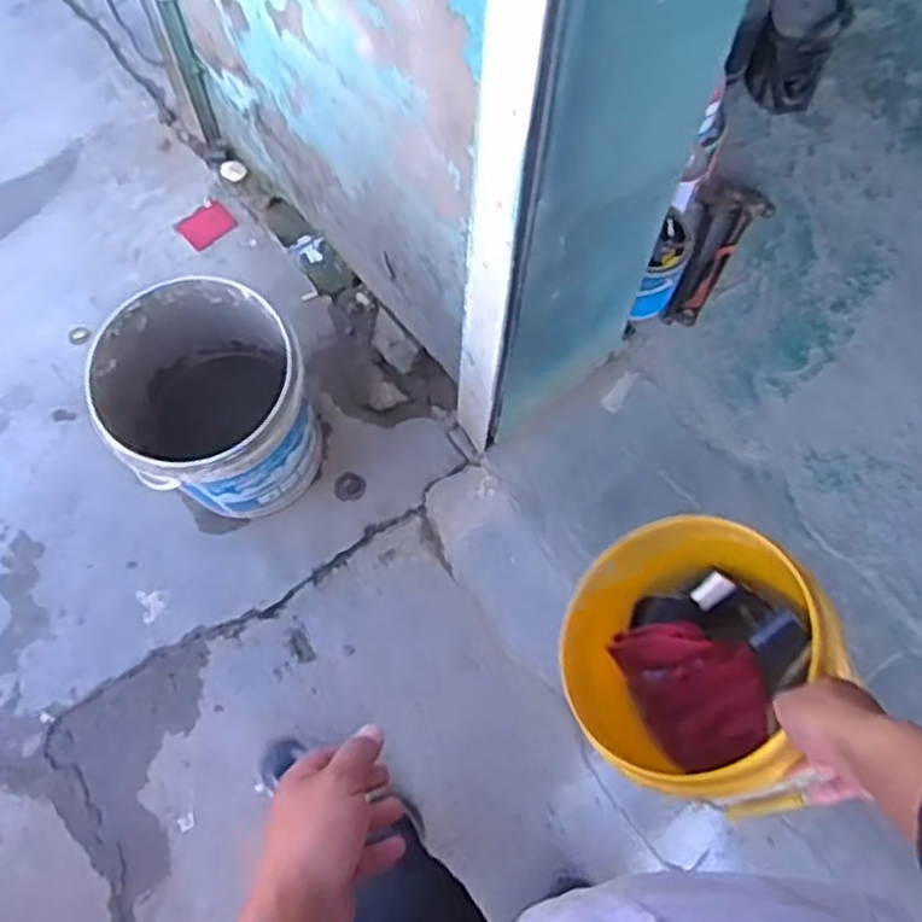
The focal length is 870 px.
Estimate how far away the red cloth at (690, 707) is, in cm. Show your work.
Opposite edges: (657, 623), (727, 765)
Actual size ≈ 17.5 cm
Size in pixels = sqrt((727 - 657)^2 + (765 - 623)^2) = 158 px
Distance = focal length * actual size / size in pixels = 870 * 17.5 / 158 = 96.4 cm
